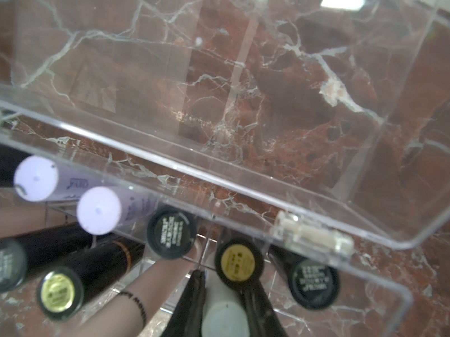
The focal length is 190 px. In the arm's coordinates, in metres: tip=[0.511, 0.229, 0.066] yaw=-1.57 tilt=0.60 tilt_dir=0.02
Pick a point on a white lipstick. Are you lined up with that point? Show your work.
White lipstick: pixel (224, 318)
Going straight down, the gripper lands at: (223, 277)
Gap right in the picture ≈ 0.000 m
Gap up in the picture ≈ -0.002 m
Picture right, in the arm's axes = (cos(yaw), sin(yaw)) = (cos(-1.57), sin(-1.57)) = (0.001, -1.000)
Picture up, in the arm's axes = (-sin(yaw), cos(yaw)) = (1.000, 0.001)
Move = gap right × picture right + gap up × picture up = 0.000 × (0.001, -1.000) + (-0.002) × (1.000, 0.001) = (-0.002, 0.000) m
Goal = tip + move = (0.511, 0.229) + (-0.002, 0.000) = (0.509, 0.229) m
Distance to move = √((-0.002)² + 0.000²) = 0.002 m
Lined up (within 0.02 m)? 0.002 < 0.02, so yes
